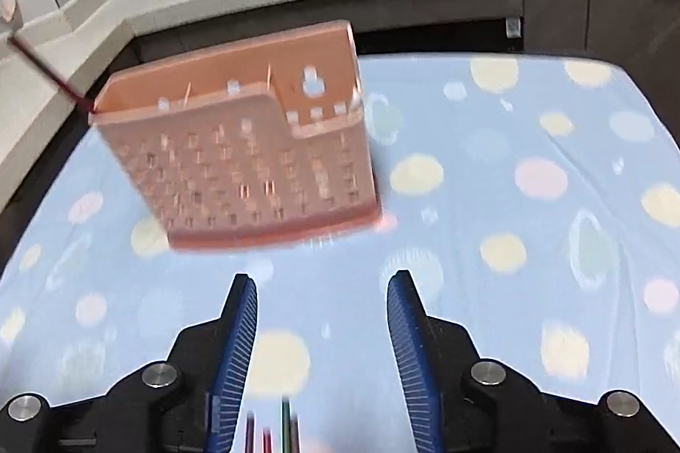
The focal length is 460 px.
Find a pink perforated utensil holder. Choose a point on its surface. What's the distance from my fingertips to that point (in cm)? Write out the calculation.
Where the fingertips would meet: pixel (325, 301), depth ≈ 12.9 cm
Pink perforated utensil holder: pixel (242, 143), depth ≈ 29.3 cm
Forward = object depth - fingertip depth = 29.3 - 12.9 = 16.4 cm
Right of the fingertips ≈ -5.2 cm
Down from the fingertips ≈ -5.7 cm
Straight-line distance = sqrt(forward^2 + right^2 + down^2) = sqrt(16.4^2 + (-5.2)^2 + (-5.7)^2) = 18.1 cm
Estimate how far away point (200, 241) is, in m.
0.371
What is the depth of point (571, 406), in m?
0.070
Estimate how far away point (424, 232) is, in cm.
33.9
